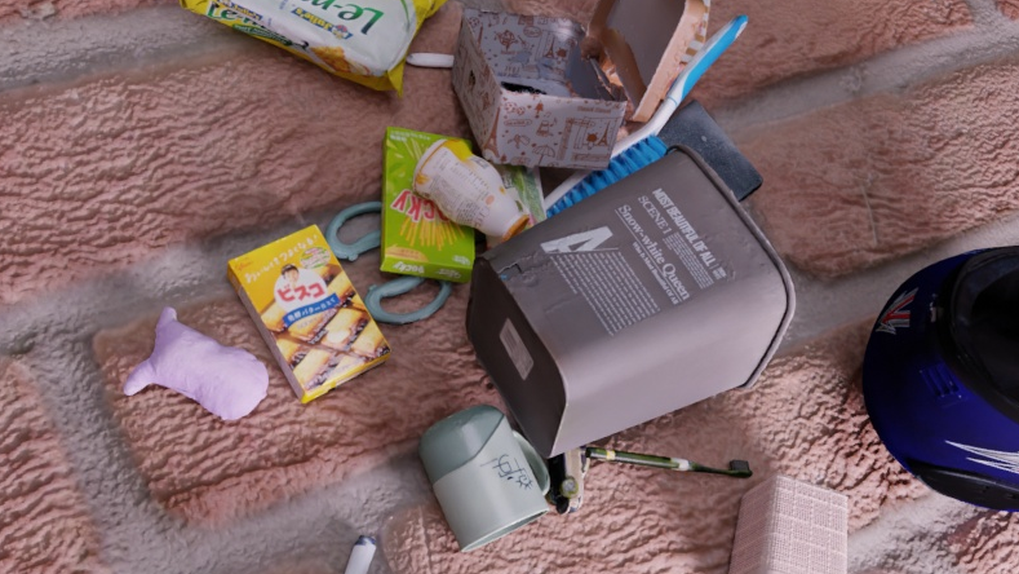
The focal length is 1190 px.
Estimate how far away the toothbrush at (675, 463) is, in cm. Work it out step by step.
Edge pixels: (583, 454), (752, 470)
True span across the line of sight ~ 15.8 cm
Span in the image = sqrt((752 - 583)**2 + (470 - 454)**2) = 170 px
Distance from the camera = focal length * true span / span in the image = 1190 * 15.8 / 170 = 110.6 cm
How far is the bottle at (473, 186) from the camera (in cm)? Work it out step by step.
Edge pixels: (423, 153), (519, 232)
True span across the line of sight ~ 11.3 cm
Span in the image = sqrt((519 - 423)**2 + (232 - 153)**2) = 124 px
Distance from the camera = focal length * true span / span in the image = 1190 * 11.3 / 124 = 108.4 cm
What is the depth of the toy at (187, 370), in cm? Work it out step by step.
Edge pixels: (155, 337), (266, 395)
True span across the line of sight ~ 10.5 cm
Span in the image = sqrt((266 - 155)**2 + (395 - 337)**2) = 125 px
Distance from the camera = focal length * true span / span in the image = 1190 * 10.5 / 125 = 100.0 cm
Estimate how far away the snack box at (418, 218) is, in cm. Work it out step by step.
Edge pixels: (430, 133), (427, 277)
True span across the line of sight ~ 13.6 cm
Span in the image = sqrt((430 - 427)**2 + (277 - 133)**2) = 144 px
Distance from the camera = focal length * true span / span in the image = 1190 * 13.6 / 144 = 112.4 cm
